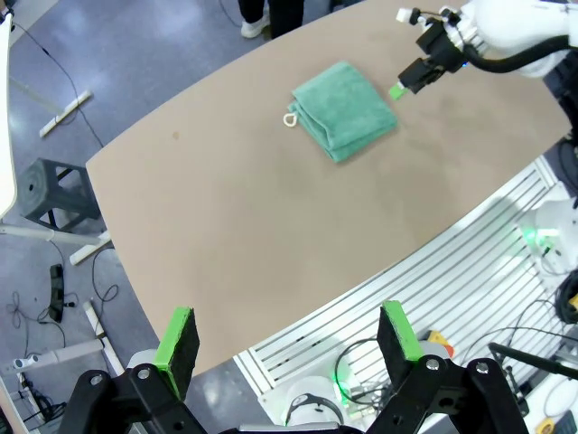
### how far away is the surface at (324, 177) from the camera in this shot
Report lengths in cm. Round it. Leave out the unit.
68

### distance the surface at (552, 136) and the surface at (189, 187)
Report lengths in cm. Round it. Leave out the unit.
93

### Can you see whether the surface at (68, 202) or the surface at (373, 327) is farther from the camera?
surface at (68, 202)

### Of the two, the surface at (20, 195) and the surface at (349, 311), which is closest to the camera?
surface at (349, 311)

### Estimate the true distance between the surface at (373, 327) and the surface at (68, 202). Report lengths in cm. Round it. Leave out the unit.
155

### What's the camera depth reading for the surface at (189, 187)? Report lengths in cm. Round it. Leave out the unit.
70

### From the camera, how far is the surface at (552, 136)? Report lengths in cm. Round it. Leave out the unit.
64

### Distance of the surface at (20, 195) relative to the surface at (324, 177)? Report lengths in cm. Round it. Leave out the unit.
161

